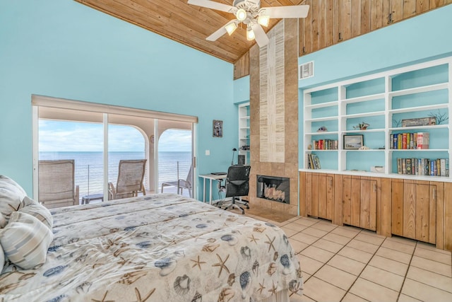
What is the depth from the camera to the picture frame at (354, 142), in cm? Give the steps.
Edge pixels: (342, 141), (363, 141)
True size across the view ≈ 34.5 cm
Size in pixels = 363 − 342 = 21 px
Focal length ≈ 210 px
Distance from the camera = focal length × true size ÷ size in pixels = 210 × 34.5 ÷ 21 = 345.0 cm
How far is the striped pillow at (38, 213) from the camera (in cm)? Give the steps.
Edge pixels: (20, 203), (53, 222)
True size across the view ≈ 25.1 cm
Size in pixels = √((53 − 20)² + (222 − 203)²) = 38 px
Distance from the camera = focal length × true size ÷ size in pixels = 210 × 25.1 ÷ 38 = 138.7 cm
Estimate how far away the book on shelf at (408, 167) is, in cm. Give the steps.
Edge pixels: (408, 158), (408, 174)
True size across the view ≈ 22.8 cm
Size in pixels = 174 − 158 = 16 px
Distance from the camera = focal length × true size ÷ size in pixels = 210 × 22.8 ÷ 16 = 299.2 cm
